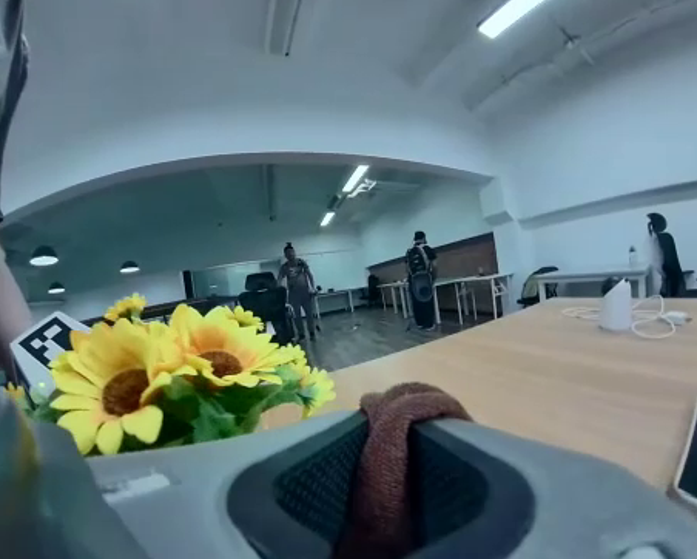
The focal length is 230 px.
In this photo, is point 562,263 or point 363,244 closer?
point 562,263

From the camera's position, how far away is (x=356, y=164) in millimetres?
2338

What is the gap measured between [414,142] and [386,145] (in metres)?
0.379

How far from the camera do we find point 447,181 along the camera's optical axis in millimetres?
3938

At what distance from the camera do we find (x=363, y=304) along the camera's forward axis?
5.714m

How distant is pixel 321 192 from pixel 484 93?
156.95 inches

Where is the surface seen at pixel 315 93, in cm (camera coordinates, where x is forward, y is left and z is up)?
(206.6, 39.5, 188.3)

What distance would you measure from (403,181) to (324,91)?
2.785 m

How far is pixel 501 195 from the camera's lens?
105.10 inches

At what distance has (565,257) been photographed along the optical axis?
7.096 feet

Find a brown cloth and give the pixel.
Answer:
[383,477]

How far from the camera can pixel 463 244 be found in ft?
12.466

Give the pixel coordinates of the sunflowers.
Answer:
[171,369]

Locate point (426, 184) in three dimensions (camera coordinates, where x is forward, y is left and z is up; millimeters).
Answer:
(4493, -1565, 2002)

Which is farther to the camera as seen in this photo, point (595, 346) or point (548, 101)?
point (548, 101)

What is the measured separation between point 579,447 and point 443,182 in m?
4.692

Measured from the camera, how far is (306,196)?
18.302 feet

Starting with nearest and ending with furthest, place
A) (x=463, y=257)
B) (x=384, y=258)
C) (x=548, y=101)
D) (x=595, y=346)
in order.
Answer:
(x=595, y=346), (x=548, y=101), (x=463, y=257), (x=384, y=258)

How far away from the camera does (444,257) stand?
4293 mm
